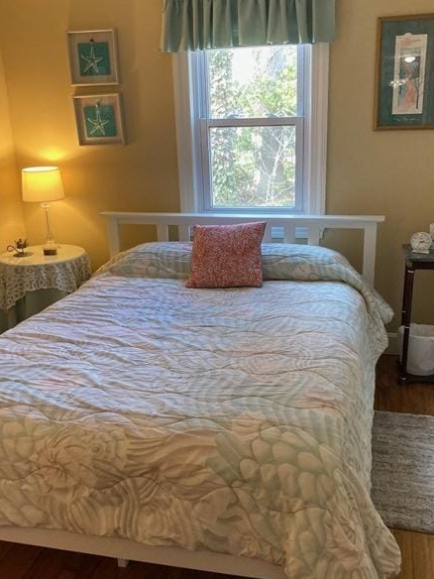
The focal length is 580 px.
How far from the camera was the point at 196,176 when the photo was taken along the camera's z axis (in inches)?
145

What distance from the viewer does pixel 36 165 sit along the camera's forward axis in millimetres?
3938

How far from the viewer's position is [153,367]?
6.76 feet

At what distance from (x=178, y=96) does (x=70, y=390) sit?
2.23 metres

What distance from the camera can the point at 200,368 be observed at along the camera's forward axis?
79.9 inches

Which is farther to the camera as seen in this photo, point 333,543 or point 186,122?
point 186,122

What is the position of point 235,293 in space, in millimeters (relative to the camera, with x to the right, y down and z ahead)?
(91, 23, 2890)

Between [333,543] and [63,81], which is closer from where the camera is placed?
[333,543]

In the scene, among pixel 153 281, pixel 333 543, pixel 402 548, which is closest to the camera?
pixel 333 543

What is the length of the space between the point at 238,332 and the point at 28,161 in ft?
7.63

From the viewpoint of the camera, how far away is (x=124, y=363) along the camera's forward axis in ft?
6.91

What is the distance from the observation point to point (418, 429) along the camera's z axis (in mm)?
2738

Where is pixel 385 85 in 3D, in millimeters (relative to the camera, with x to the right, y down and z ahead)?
(939, -1130, 3239)

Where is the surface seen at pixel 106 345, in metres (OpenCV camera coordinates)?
(-0.43, 0.22, 2.28)

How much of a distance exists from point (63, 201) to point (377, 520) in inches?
119

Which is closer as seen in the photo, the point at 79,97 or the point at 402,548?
the point at 402,548

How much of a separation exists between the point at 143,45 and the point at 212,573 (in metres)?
2.91

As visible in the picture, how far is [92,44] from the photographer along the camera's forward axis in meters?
3.57

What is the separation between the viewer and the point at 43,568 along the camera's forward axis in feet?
6.59

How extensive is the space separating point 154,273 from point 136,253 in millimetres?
190

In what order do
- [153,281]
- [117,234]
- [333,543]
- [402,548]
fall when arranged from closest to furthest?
1. [333,543]
2. [402,548]
3. [153,281]
4. [117,234]

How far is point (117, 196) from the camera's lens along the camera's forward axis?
12.5 ft

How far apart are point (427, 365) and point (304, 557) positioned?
6.47 feet
